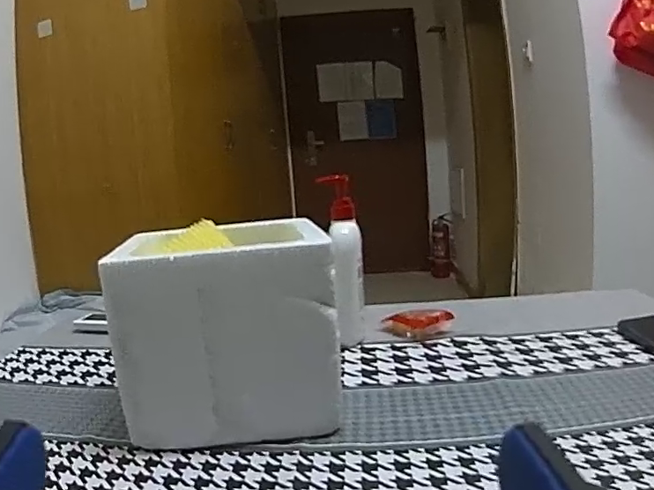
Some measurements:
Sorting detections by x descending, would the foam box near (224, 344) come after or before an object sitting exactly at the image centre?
after
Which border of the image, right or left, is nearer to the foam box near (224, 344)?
left
